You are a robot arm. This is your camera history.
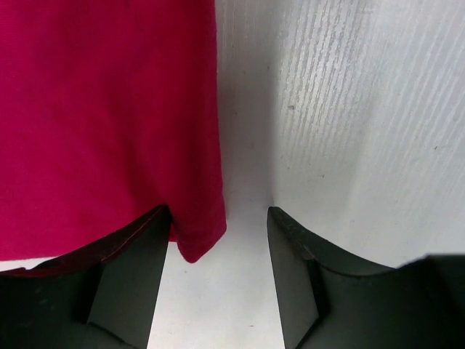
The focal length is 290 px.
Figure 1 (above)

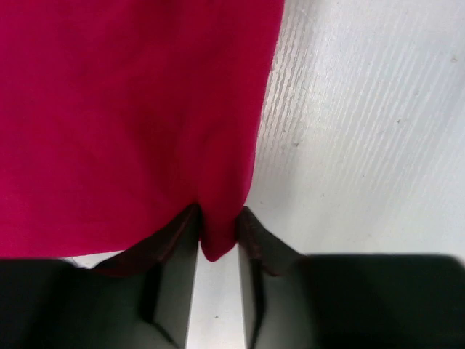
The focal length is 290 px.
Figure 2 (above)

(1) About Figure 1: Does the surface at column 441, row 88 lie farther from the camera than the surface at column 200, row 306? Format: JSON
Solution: {"value": false}
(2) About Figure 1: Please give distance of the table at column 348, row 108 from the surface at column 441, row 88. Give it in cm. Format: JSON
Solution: {"value_cm": 3.9}
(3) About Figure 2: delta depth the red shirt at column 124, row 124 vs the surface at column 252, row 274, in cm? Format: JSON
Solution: {"value_cm": 5.1}
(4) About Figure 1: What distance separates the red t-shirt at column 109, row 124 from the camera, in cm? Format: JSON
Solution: {"value_cm": 12.6}
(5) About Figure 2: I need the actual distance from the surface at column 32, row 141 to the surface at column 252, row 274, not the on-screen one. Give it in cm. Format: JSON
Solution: {"value_cm": 11.6}
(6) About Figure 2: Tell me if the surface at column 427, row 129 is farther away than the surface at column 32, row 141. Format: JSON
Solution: {"value": true}
